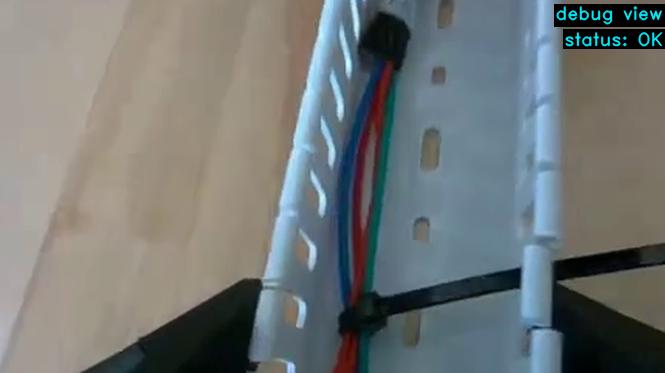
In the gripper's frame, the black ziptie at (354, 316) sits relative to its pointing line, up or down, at 1.2 centimetres down.
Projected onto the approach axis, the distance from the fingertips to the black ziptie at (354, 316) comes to 1.3 centimetres.
